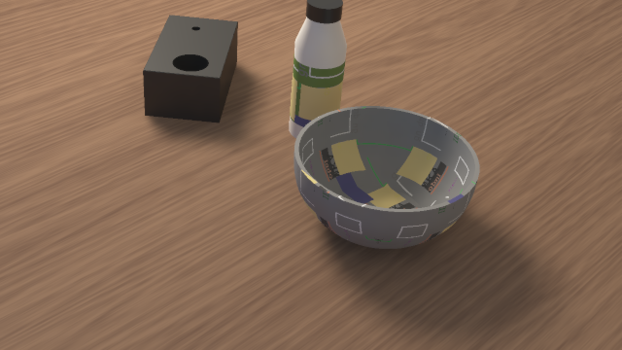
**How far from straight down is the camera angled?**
54°.

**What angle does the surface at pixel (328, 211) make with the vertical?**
9°.

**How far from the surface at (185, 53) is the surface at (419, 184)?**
248 mm.

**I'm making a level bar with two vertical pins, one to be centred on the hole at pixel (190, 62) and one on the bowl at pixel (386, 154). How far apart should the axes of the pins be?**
221 mm.

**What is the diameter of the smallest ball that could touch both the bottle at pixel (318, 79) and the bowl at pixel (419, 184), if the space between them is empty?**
40 mm.

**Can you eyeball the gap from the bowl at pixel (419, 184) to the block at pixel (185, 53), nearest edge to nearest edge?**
114 mm.

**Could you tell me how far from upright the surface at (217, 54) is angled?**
90°.

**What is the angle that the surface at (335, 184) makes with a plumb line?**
50°.

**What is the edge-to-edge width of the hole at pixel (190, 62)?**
32 mm.

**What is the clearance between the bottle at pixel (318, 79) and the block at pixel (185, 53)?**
63 mm.

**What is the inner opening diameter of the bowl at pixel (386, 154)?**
134 mm.

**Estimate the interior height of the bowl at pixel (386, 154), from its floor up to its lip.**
58 mm.

